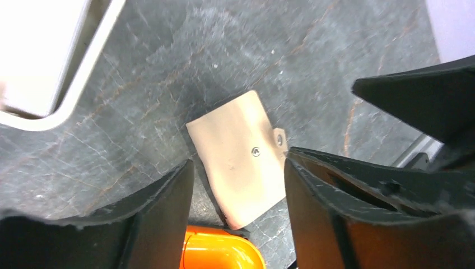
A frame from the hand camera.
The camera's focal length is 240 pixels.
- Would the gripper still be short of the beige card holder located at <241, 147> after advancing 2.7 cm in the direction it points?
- yes
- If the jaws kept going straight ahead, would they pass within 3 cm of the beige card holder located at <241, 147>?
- no
